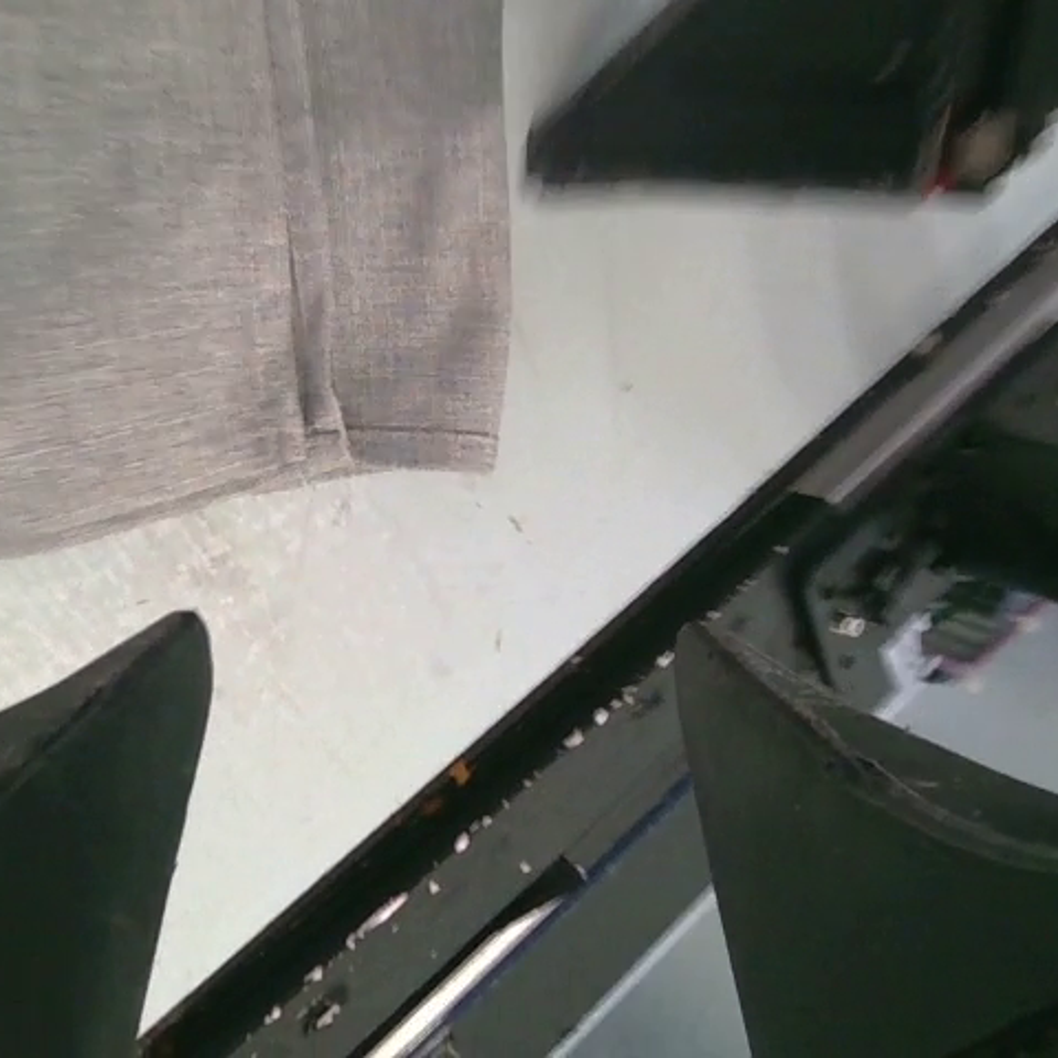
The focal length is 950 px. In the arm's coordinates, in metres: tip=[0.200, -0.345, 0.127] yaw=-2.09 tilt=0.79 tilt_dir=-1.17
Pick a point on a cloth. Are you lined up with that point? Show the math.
Cloth: at (168, 192)
Spot straight below the gripper: (204, 495)
Error right in the picture ≈ -0.003 m
Error up in the picture ≈ 0.074 m
Picture right, in the arm's axes = (cos(yaw), sin(yaw)) = (cos(-2.09), sin(-2.09)) = (-0.496, -0.868)
Picture up, in the arm's axes = (-sin(yaw), cos(yaw)) = (0.868, -0.496)
Move = error right * picture right + error up * picture up = -0.003 * (-0.496, -0.868) + 0.074 * (0.868, -0.496) = (0.066, -0.034) m
New position = tip + move = (0.200, -0.345) + (0.066, -0.034) = (0.266, -0.379) m
Distance to move = sqrt(0.066^2 + (-0.034)^2) = 0.074 m
Lined up (within 0.02 m)? 0.074 >= 0.02, so no
